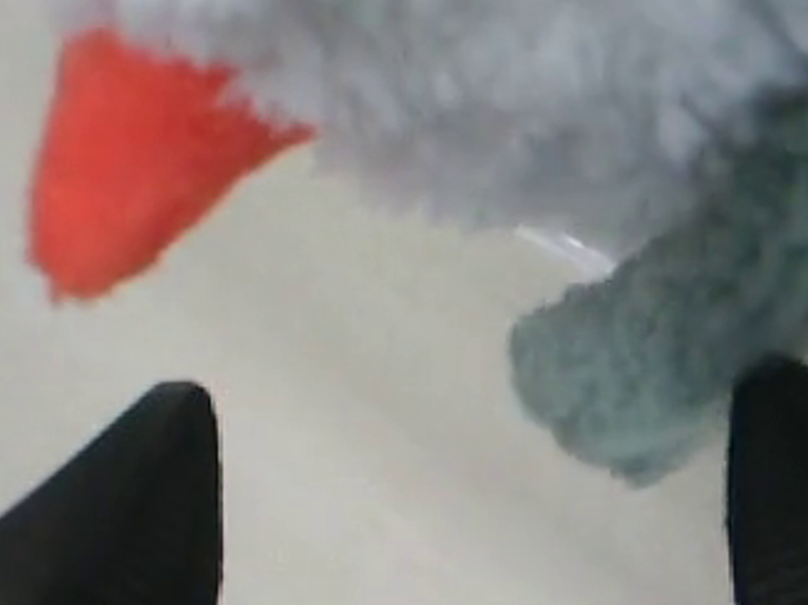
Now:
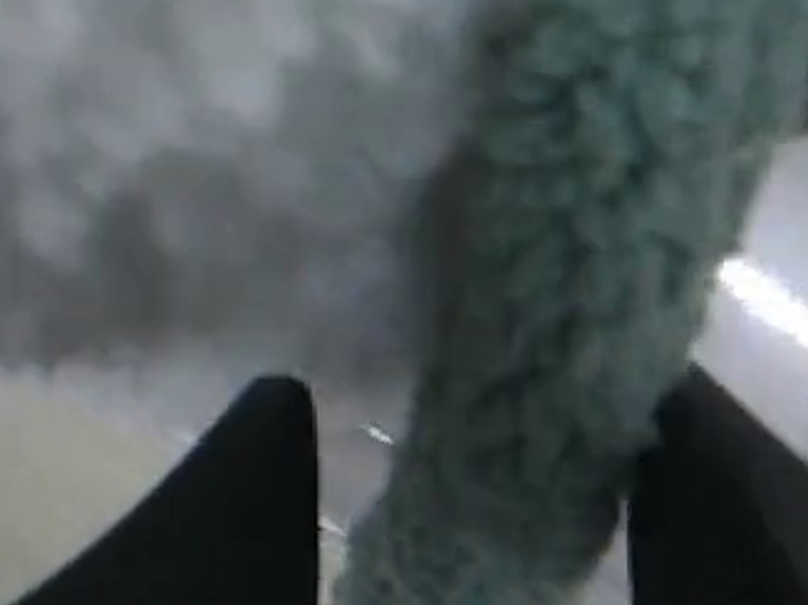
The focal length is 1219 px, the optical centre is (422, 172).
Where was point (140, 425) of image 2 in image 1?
[540, 264]
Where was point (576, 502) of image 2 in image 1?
moved
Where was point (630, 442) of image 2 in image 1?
on the gripper
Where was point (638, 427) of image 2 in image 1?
on the gripper
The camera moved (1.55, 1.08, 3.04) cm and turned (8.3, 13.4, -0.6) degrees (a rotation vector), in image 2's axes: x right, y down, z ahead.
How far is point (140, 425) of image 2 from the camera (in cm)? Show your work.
Same point in image 1: (540, 264)
Lens distortion: small
With the camera's turn undone = (540, 264) rotated by (-8.3, -13.4, 0.6) degrees = (250, 446)
Disparity in x = 250 - 140 = 110 px
Pixels from centre = 250 - 422 = -172 px
Depth = (focal length * move right - pixels from centre * move ahead) / disparity = (1219 * 1.55 - (-172) * 3.04) / 110 = (1889.45 - (-522.88)) / 110 = 2412.33 / 110 = 21.9 cm
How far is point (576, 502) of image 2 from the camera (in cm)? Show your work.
Same point in image 1: it moved, so can't triangulate
Depth ~ 11.0 cm
